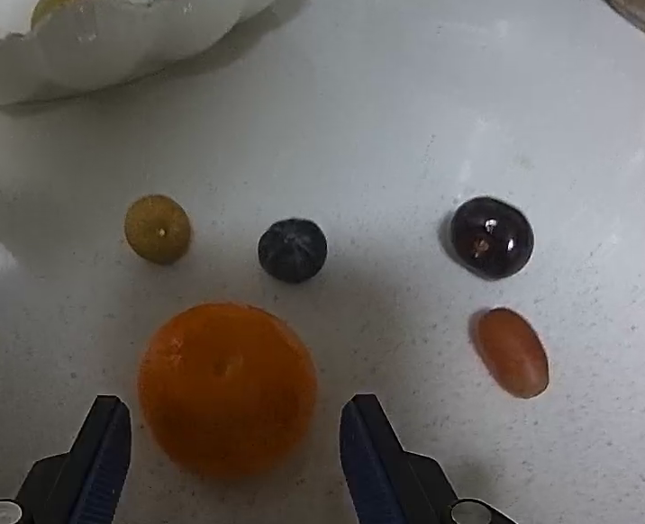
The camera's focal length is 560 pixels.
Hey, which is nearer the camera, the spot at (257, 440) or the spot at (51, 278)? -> The spot at (257, 440)
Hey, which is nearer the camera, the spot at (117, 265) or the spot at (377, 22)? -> The spot at (117, 265)
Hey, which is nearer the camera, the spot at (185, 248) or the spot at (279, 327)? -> The spot at (279, 327)
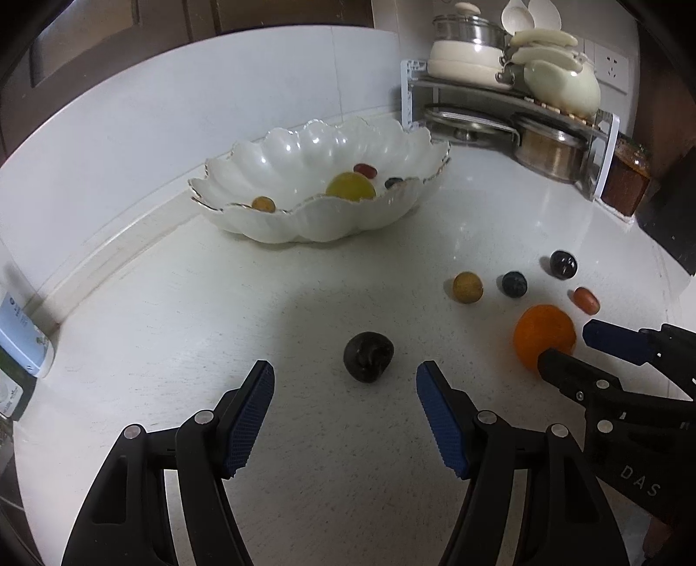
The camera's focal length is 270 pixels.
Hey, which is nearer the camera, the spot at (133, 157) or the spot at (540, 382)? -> The spot at (540, 382)
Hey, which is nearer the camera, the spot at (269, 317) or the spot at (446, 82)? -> The spot at (269, 317)
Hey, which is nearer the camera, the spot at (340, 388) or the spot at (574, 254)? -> The spot at (340, 388)
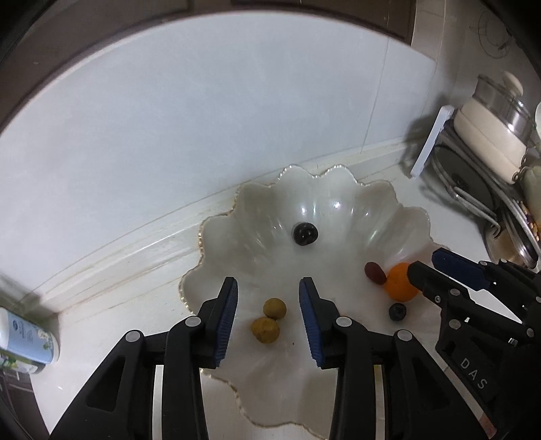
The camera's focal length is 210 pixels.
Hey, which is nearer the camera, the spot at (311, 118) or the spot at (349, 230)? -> The spot at (311, 118)
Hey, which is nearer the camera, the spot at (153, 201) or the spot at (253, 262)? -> The spot at (153, 201)
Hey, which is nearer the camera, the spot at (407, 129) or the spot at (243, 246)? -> The spot at (243, 246)
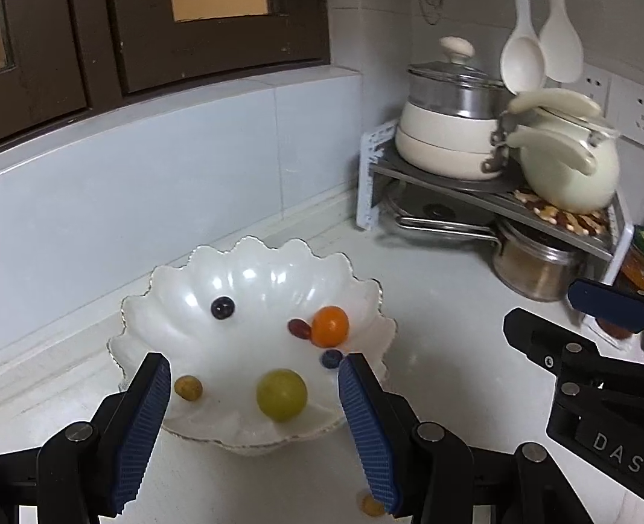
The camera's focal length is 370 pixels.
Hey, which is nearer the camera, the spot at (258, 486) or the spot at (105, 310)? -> The spot at (258, 486)
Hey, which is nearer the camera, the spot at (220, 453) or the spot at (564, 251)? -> The spot at (220, 453)
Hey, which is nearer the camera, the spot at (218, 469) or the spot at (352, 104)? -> The spot at (218, 469)
